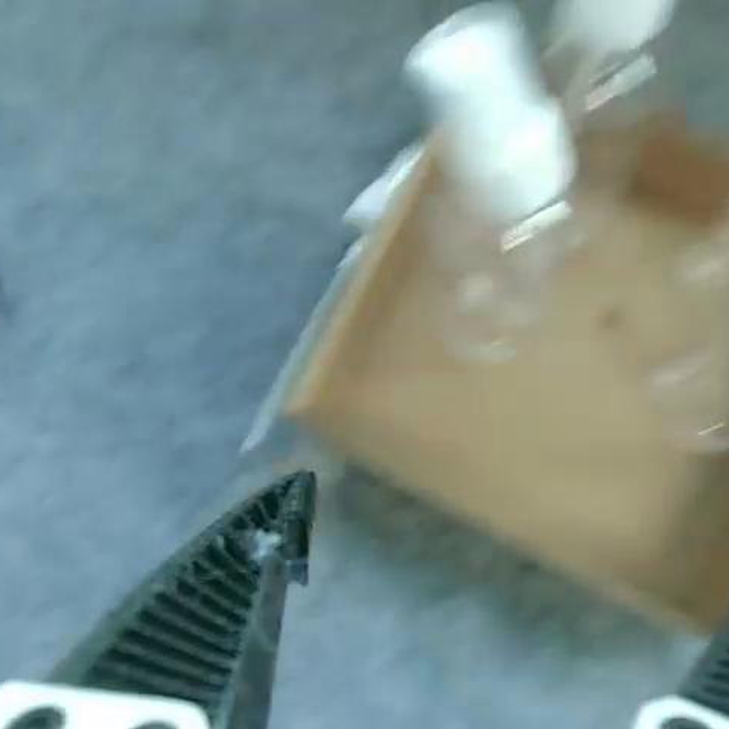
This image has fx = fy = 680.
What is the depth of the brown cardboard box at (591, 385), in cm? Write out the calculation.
Physical span ≈ 15.3 cm
Endpoints: (509, 542), (718, 145)
Span in pixels = √((718 - 509)² + (542 - 145)²) = 449 px
Distance from the camera = focal length × physical span / span in pixels = 680 × 15.3 / 449 = 23.2 cm
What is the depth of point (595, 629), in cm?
23.0
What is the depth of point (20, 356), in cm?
27.4
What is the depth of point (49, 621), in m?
0.247
